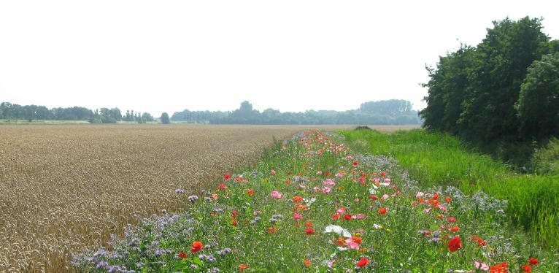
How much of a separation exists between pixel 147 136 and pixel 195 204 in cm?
3316

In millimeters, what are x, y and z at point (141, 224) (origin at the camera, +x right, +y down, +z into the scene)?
(-2429, 1544, 6422)

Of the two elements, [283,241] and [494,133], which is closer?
[283,241]

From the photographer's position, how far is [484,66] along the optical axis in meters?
21.3

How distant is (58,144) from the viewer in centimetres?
2467

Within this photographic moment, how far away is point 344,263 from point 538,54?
20.4 m

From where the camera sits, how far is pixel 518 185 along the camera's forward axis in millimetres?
7977

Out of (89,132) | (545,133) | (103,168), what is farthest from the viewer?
(89,132)

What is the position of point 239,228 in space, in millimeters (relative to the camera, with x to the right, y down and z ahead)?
(-563, 1308, 5180)

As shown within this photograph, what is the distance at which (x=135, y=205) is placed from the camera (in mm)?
7492

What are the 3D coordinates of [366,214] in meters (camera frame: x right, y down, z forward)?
(1.32, 1.18, 5.52)

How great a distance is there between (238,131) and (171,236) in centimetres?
5402

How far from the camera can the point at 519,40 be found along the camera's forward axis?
19.2 m

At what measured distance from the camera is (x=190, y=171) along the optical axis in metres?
11.9

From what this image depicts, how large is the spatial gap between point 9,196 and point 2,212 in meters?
1.45

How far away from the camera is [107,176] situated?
1155cm

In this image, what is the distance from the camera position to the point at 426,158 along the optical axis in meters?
13.1

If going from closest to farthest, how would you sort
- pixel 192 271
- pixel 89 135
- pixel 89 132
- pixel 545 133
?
1. pixel 192 271
2. pixel 545 133
3. pixel 89 135
4. pixel 89 132

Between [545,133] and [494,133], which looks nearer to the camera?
[545,133]

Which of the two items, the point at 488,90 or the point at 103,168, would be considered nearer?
the point at 103,168

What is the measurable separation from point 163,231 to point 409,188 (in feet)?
16.5

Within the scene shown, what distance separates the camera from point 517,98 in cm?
1864

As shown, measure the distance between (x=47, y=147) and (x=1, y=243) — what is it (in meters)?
19.2
